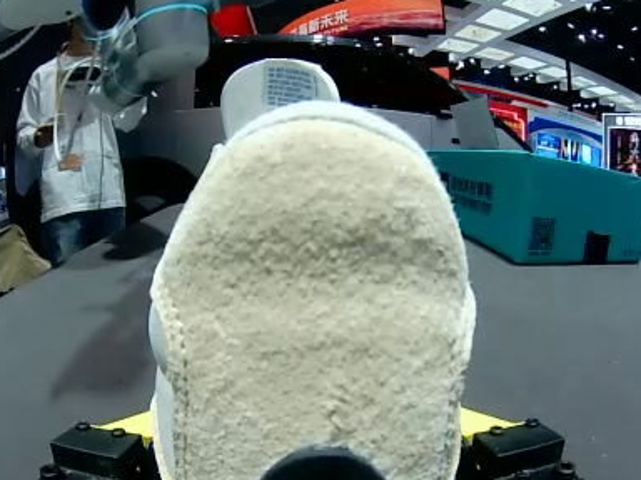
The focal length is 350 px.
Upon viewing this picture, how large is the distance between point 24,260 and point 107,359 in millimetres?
1873

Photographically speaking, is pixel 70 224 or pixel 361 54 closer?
pixel 70 224

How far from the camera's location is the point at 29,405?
13.3cm

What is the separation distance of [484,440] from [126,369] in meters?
0.200

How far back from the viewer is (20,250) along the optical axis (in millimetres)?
1385

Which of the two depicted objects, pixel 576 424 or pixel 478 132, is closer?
pixel 576 424

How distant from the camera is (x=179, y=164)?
2463mm

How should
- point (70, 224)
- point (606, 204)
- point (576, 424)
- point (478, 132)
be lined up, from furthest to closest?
point (70, 224) → point (478, 132) → point (606, 204) → point (576, 424)

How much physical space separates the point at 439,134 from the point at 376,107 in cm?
53.2

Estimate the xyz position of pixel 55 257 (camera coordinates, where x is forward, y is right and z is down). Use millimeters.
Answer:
(995, -927, 34)

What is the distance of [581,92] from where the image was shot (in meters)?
5.621

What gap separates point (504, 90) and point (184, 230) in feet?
25.681

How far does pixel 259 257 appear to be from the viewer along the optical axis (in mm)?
58

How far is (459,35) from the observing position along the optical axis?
19.087 feet

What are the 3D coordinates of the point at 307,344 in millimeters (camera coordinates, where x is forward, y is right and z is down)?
(56, -2, 17)

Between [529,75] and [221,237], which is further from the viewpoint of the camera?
[529,75]

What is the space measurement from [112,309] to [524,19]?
7544 mm

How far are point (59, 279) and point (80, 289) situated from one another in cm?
6.9

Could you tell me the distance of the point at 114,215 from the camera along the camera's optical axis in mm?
1126

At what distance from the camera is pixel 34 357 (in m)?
0.181

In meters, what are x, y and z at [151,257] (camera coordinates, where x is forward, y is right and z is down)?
(0.429, -0.222, 0.019)

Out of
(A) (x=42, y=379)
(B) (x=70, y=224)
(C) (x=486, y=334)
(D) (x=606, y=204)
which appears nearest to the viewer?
(A) (x=42, y=379)

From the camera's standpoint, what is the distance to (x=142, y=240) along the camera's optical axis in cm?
52.2
